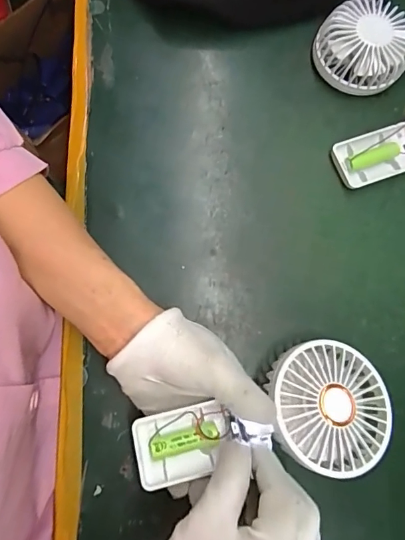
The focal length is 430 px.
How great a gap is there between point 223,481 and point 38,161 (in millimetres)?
273

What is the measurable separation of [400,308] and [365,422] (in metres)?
0.109

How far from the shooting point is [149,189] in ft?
1.253

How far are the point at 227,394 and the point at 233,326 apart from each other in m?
0.080

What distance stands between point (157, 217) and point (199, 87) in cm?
13.9

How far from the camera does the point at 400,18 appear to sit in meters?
0.374

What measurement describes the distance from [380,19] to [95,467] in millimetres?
456

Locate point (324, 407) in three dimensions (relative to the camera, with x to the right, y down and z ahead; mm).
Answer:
(84, 91, 330)

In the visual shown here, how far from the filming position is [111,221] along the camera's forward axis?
37.8 centimetres

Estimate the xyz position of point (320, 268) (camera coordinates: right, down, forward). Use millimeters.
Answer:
(102, -8, 392)

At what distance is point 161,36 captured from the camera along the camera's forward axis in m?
0.407

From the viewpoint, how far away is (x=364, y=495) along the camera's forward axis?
0.373 m

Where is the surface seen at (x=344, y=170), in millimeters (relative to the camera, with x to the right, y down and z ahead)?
(128, -97, 392)

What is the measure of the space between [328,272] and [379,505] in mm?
178

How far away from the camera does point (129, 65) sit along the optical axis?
0.394m

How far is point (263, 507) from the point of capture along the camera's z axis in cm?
27.9

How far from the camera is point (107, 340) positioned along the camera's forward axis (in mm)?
315

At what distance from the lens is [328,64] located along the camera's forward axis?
390 millimetres
